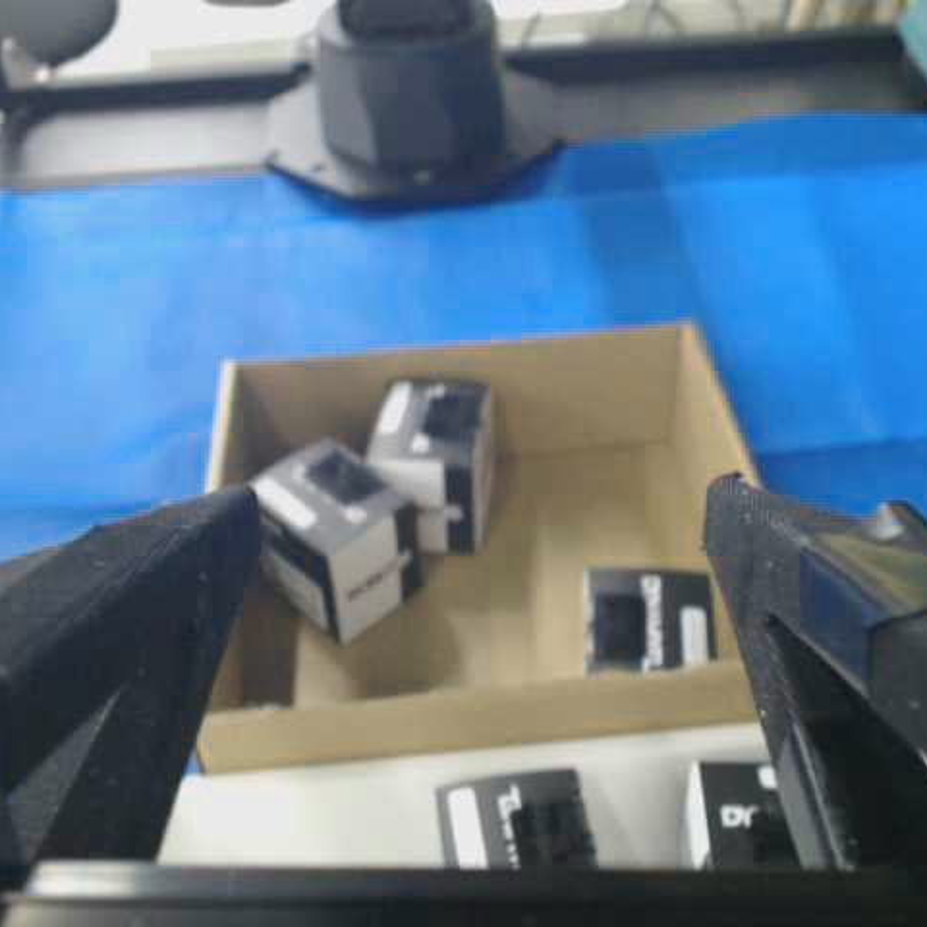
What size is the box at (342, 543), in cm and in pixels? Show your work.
Real size ~ 7.9 cm
Edges: (268, 469), (401, 602)
Size in the image = sqrt((401 - 268)**2 + (602 - 469)**2) = 188 px
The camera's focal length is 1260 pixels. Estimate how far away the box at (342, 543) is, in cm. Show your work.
Depth = focal length * real size / size in the image = 1260 * 7.9 / 188 = 52.9 cm
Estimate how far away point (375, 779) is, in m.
0.427
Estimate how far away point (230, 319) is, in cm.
71.6
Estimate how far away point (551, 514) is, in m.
0.581
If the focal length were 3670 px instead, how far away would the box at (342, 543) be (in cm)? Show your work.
Depth = focal length * real size / size in the image = 3670 * 7.9 / 188 = 154.2 cm
